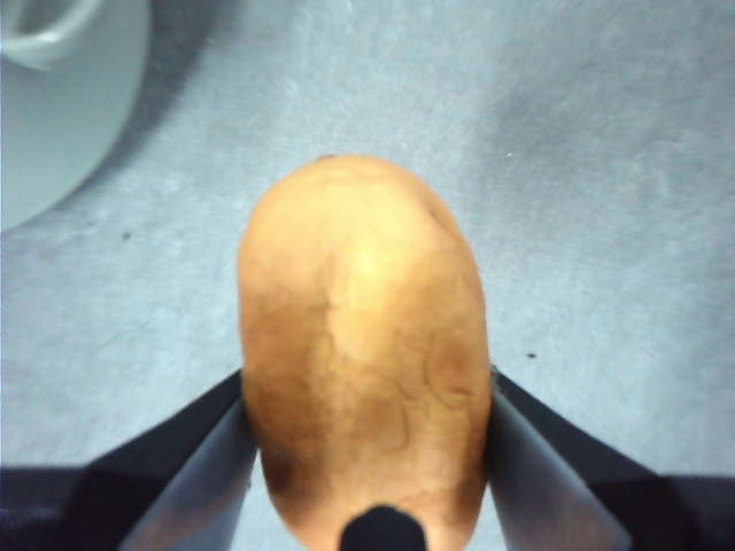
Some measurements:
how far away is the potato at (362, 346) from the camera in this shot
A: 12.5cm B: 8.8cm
B: 8.8cm
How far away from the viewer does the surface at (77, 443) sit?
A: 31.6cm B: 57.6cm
A: 31.6cm
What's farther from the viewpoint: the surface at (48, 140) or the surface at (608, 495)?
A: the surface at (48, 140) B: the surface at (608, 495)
A: the surface at (48, 140)
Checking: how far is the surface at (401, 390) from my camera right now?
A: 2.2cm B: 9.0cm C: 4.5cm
B: 9.0cm
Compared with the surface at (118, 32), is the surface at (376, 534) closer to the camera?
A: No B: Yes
B: Yes
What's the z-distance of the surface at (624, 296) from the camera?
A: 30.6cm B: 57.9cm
A: 30.6cm
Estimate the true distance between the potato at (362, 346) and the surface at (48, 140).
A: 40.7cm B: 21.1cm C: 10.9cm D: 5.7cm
B: 21.1cm
